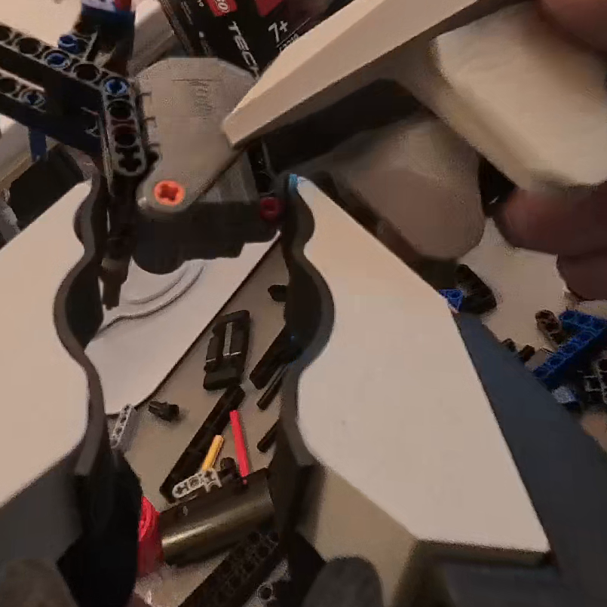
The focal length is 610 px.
(1) Quick sanity check: the spot at pixel column 172, row 566 more than 50 cm out from the camera? (Y/N)
Solution: N
(2) Quick sanity check: the spot at pixel column 544, row 29 more than 20 cm out from the camera? (Y/N)
Solution: N
(3) Quick sanity check: the spot at pixel column 389, row 56 more than 6 cm out from the camera? (Y/N)
Solution: Y
(4) Quick sanity check: the spot at pixel column 349, row 209 more than 7.6 cm out from the camera? (Y/N)
Solution: Y
(5) Quick sanity check: the spot at pixel column 120, row 21 more than 7.6 cm out from the camera? (Y/N)
Solution: Y
(6) Quick sanity check: the spot at pixel column 381, row 262 more than 16 cm out from the camera? (Y/N)
Solution: N
(7) Looking at this photo, what's the depth of the spot at pixel column 116, row 212? Report lengths in cm.
Solution: Estimated at 12 cm.
(8) Based on this photo, what's the distance between the spot at pixel column 544, row 29 and the spot at pixel column 349, row 209? Report lengths in cm.
Solution: Straight line: 6 cm.
